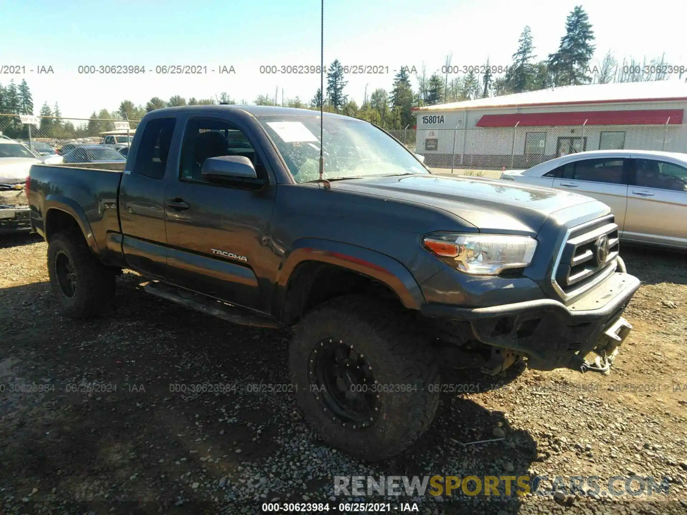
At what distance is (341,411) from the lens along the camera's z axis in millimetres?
2811

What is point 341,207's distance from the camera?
2.65 meters

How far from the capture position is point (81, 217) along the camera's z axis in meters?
4.46

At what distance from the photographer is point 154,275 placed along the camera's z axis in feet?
13.2

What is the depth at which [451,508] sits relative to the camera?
95.3 inches

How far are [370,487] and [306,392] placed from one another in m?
0.65

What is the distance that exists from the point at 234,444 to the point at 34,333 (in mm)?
2879

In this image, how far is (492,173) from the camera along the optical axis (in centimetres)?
2202

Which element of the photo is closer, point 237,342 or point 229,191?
point 229,191

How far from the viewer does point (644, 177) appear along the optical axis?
7109mm

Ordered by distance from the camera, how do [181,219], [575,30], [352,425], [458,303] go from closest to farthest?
[458,303] → [352,425] → [181,219] → [575,30]

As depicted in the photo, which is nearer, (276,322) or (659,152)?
(276,322)

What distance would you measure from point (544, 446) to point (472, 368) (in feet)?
2.12

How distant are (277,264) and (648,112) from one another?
30841 mm

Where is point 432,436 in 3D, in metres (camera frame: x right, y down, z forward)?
(0.56, 1.12, 2.96)

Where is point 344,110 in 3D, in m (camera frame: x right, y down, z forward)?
(0.07, -11.13, 35.72)

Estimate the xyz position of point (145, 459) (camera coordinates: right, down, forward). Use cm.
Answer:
(-115, 117, 274)

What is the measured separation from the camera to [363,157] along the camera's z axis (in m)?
3.62

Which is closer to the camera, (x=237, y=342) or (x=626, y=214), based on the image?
(x=237, y=342)

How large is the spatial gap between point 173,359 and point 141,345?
0.49 meters

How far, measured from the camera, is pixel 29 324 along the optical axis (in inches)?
187

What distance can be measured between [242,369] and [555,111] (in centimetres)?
3168

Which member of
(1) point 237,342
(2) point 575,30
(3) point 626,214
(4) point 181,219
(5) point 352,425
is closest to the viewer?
(5) point 352,425
